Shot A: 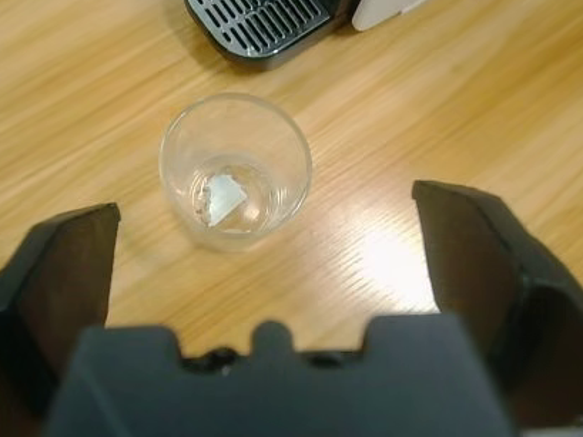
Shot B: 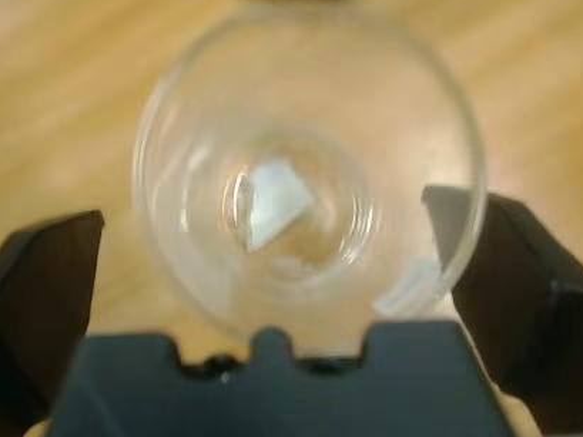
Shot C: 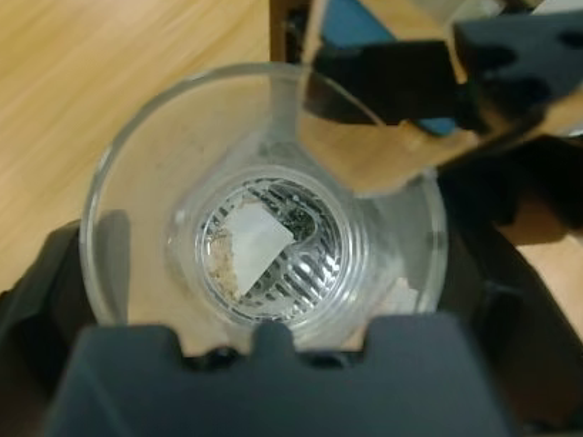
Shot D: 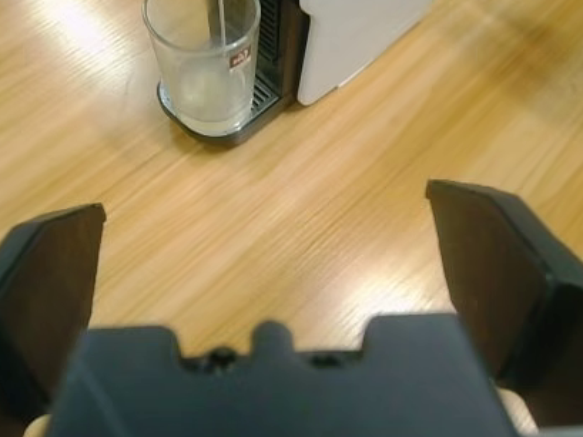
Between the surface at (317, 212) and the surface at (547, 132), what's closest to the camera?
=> the surface at (317, 212)
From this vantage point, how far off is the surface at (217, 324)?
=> 29.0 cm
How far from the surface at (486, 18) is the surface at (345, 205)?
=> 26.6 cm
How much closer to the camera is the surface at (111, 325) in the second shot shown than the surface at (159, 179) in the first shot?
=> 10.9 cm
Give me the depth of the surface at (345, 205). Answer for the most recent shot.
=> 34.1 cm
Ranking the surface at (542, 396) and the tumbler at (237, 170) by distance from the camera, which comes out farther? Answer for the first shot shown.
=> the tumbler at (237, 170)
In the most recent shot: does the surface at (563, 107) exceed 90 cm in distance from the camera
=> no
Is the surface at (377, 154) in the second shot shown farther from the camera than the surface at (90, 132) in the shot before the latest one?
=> no
